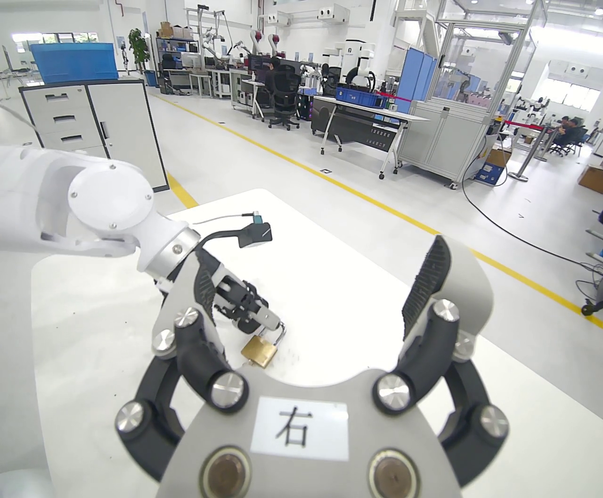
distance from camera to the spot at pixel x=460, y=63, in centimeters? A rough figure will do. Around 240 centimeters.
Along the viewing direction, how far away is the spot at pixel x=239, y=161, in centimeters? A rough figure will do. The depth is 284 centimeters.
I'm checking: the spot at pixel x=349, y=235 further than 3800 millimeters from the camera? No
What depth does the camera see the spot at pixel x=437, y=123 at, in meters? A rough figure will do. About 2.70 meters from the camera.
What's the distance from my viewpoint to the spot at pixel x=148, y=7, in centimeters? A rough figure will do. Around 464 centimeters.
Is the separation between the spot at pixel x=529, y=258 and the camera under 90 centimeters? No
